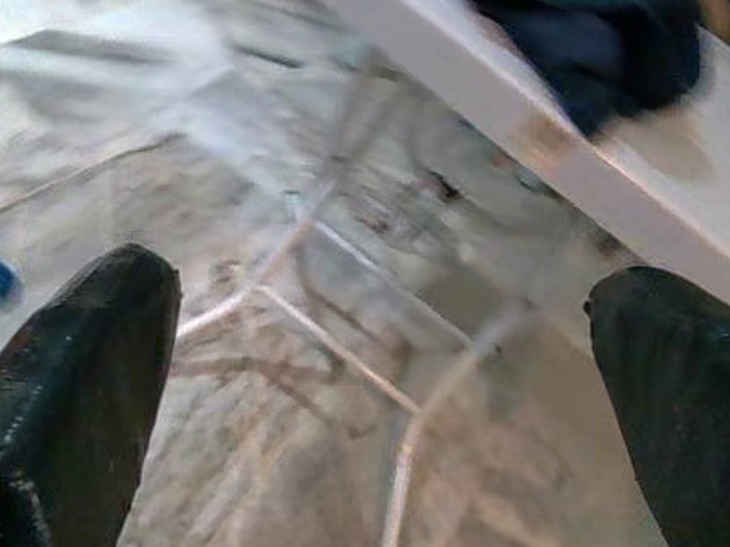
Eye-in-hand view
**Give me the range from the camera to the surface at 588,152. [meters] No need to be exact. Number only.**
0.44

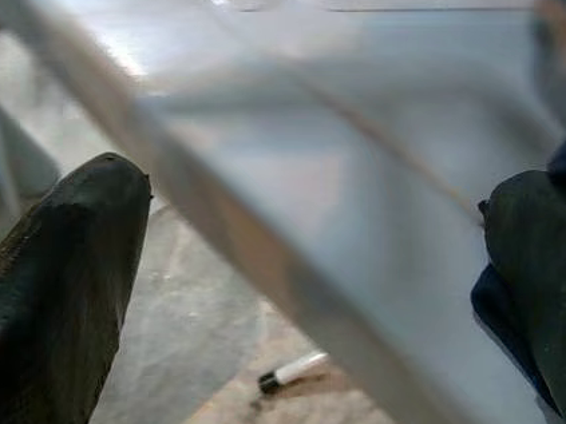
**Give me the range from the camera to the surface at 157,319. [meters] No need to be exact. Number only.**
0.85

